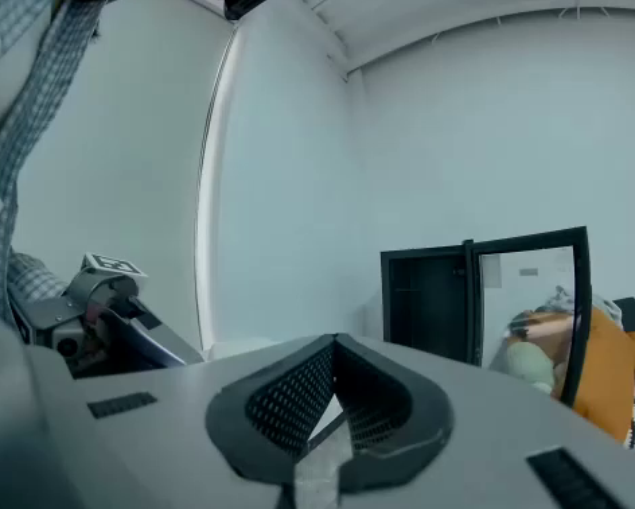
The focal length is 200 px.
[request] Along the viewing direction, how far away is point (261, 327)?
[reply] 80.2 centimeters.
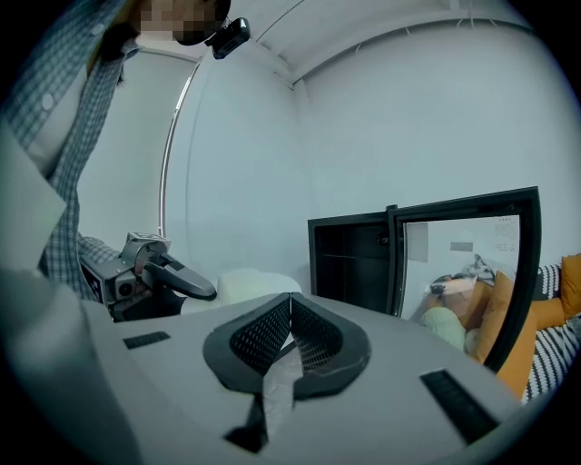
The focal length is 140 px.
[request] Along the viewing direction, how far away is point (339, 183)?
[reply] 99.6 centimeters.
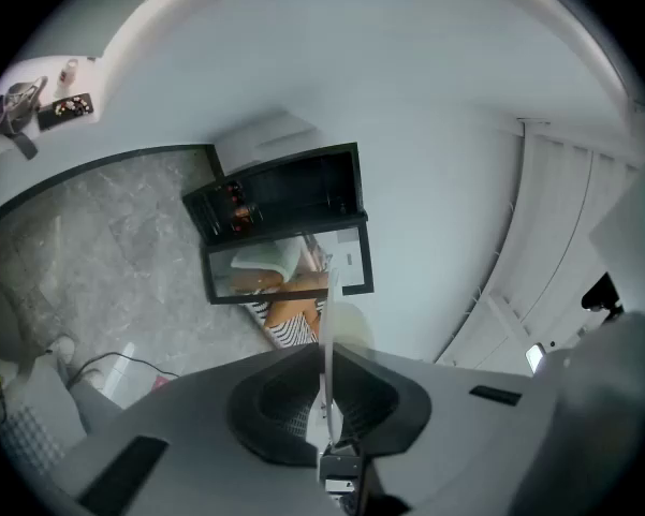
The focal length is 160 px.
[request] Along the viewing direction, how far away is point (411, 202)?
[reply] 116.1 centimeters.
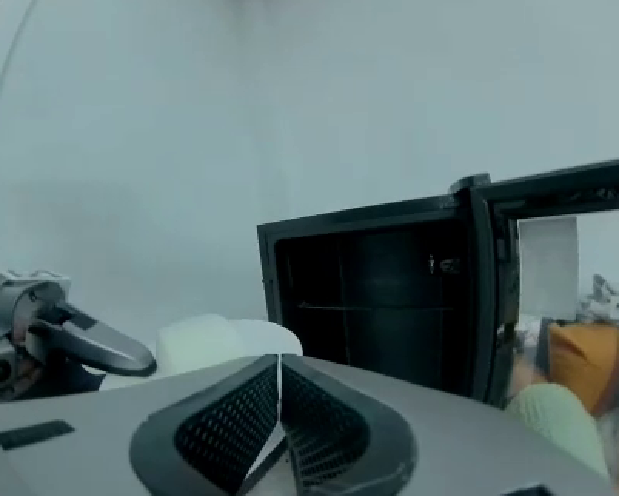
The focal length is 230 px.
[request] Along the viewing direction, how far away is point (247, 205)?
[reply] 88.8 centimeters.
